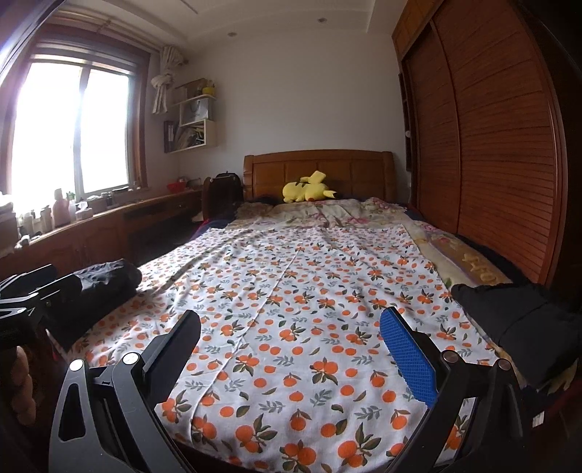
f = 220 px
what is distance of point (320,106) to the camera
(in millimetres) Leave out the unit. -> 1918
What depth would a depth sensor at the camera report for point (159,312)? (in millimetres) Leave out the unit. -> 530
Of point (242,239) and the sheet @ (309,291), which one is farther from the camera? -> point (242,239)
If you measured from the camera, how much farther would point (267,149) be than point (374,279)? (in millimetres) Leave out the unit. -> 1494
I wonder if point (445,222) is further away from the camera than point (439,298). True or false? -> true
